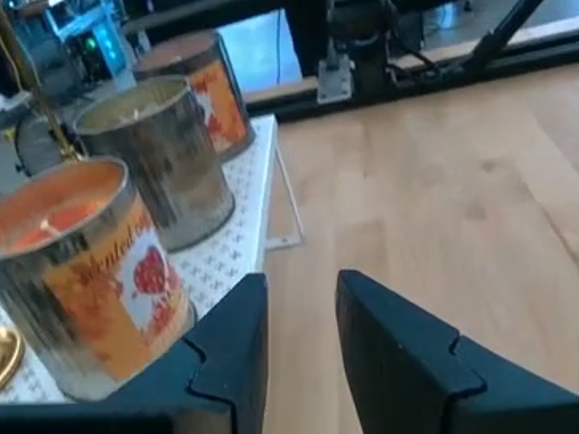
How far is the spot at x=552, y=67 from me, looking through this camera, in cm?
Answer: 72.2 cm.
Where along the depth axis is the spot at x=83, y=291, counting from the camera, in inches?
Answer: 7.7 in.
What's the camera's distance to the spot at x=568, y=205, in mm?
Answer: 482 mm.
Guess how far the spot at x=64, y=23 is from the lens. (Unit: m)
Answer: 4.427 m.
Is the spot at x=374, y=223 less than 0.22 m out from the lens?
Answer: No.
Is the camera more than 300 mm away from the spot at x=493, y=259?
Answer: Yes.
